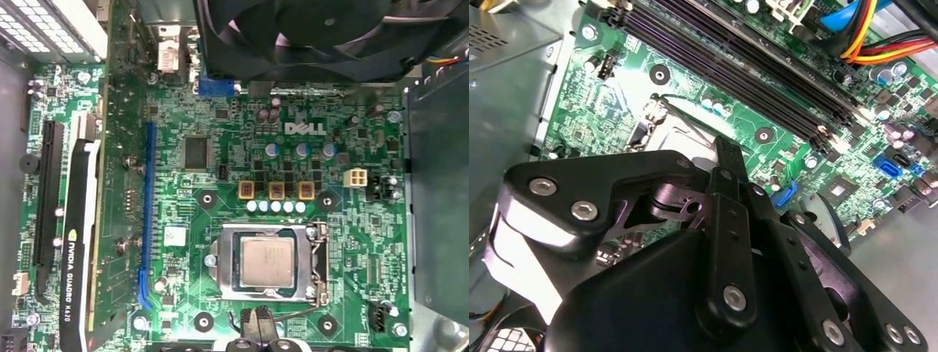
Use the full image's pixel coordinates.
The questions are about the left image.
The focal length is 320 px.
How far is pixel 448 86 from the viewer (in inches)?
7.02

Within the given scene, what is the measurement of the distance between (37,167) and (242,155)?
5.04 inches

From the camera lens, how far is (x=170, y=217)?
0.651 feet

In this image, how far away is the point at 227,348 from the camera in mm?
106

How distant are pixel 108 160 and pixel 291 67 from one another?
96mm

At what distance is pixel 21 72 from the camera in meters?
0.202

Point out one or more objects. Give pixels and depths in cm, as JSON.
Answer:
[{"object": "cpu", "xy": [268, 262], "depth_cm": 19.0}, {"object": "green motherboard", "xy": [211, 196], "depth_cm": 20.0}, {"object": "big black fan", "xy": [332, 27], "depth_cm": 11.5}, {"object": "black graphics card", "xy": [80, 243], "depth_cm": 12.7}]

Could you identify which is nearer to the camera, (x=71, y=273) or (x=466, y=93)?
(x=71, y=273)

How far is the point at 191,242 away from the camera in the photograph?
7.75 inches

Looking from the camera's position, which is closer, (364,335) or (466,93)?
(466,93)

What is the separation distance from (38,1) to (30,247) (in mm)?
139

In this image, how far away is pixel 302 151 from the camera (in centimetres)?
19.6

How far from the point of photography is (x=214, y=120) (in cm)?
20.6

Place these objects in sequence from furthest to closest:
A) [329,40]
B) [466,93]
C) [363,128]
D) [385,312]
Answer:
[363,128], [385,312], [466,93], [329,40]

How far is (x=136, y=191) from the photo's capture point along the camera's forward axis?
172 mm

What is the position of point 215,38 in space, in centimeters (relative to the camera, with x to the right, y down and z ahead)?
(-0.8, -5.6, 13.1)

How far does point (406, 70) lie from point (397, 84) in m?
0.054

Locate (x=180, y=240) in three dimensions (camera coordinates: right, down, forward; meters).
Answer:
(-0.033, 0.040, 0.197)
